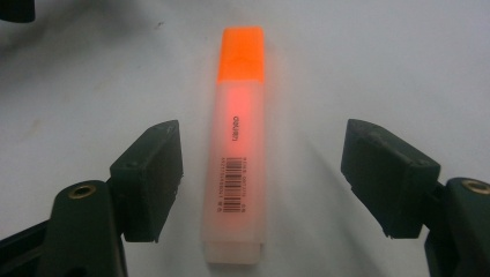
(1) Discarding the one that sits lower in the picture, which of the orange highlighter at (234, 218) or the bright orange cap at (242, 44) is kept?
Solution: the bright orange cap
(2) Which of the bright orange cap at (242, 44) or the orange highlighter at (234, 218) survives longer if the picture is cropped upward from its bottom?
Solution: the bright orange cap
